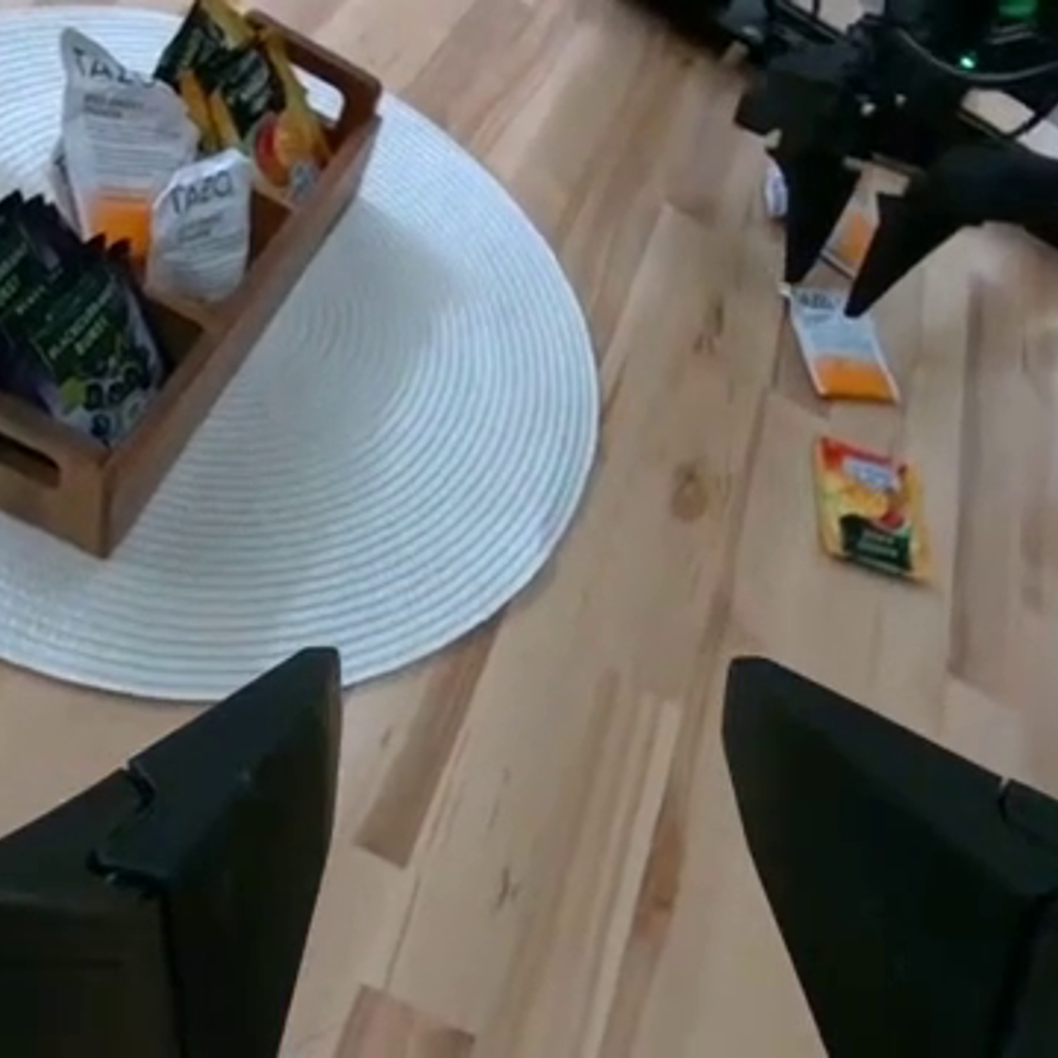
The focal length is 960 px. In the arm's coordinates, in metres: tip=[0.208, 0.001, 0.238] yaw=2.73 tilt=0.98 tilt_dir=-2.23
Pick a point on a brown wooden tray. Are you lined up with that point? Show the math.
Brown wooden tray: pixel (80, 471)
Spot straight below the gripper: (233, 998)
Error right in the picture ≈ -0.079 m
Error up in the picture ≈ 0.147 m
Picture right, in the arm's axes = (cos(yaw), sin(yaw)) = (cos(2.73), sin(2.73)) = (-0.916, 0.400)
Picture up, in the arm's axes = (-sin(yaw), cos(yaw)) = (-0.400, -0.916)
Move = error right × picture right + error up × picture up = -0.079 × (-0.916, 0.400) + 0.147 × (-0.400, -0.916) = (0.014, -0.166) m
Goal = tip + move = (0.208, 0.001) + (0.014, -0.166) = (0.222, -0.165) m
Distance to move = √(0.014² + (-0.166)²) = 0.167 m
Lined up (within 0.02 m)? 0.167 ≥ 0.02, so no
